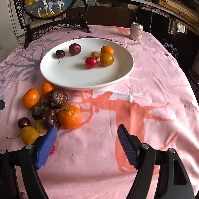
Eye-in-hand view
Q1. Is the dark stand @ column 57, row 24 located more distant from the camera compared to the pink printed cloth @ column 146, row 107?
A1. Yes.

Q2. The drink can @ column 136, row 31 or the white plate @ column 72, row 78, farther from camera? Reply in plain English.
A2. Measured from the camera, the farther of the drink can @ column 136, row 31 and the white plate @ column 72, row 78 is the drink can.

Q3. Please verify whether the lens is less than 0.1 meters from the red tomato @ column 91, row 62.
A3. No.

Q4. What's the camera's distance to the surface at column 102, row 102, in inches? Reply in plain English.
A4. The surface at column 102, row 102 lies at roughly 8.0 inches from the camera.

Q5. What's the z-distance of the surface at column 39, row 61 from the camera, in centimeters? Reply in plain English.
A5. The depth of the surface at column 39, row 61 is 29.5 centimeters.

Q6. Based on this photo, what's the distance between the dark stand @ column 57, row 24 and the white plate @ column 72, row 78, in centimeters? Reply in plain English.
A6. Taking depth into account, the dark stand @ column 57, row 24 and the white plate @ column 72, row 78 are 46.4 centimeters apart.

